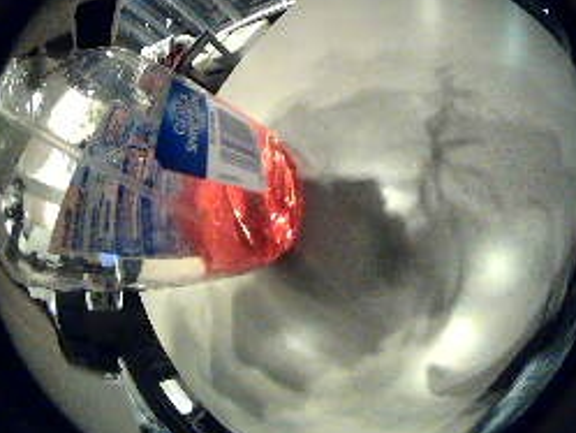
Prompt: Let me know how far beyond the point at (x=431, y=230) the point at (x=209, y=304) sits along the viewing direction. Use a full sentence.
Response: From the camera, the point at (x=209, y=304) is more distant than the point at (x=431, y=230) by 66 millimeters.

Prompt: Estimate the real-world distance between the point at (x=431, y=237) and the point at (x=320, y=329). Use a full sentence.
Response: A string stretched from the point at (x=431, y=237) to the point at (x=320, y=329) would measure 83 millimeters.

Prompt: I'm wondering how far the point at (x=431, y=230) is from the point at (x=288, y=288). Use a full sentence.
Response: In the real scene, the point at (x=288, y=288) and the point at (x=431, y=230) are separated by 93 millimeters, point to point.

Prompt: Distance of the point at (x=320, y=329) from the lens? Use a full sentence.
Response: Relative to the camera, the point at (x=320, y=329) sits at a depth of 97 millimeters.

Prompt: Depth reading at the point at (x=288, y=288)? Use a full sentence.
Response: Along the camera's viewing axis, the point at (x=288, y=288) is 111 millimeters out.

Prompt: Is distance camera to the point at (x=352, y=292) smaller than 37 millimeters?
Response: no

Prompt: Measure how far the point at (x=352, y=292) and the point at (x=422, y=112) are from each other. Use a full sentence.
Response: Measured point to point, the point at (x=352, y=292) and the point at (x=422, y=112) are 125 millimeters apart.

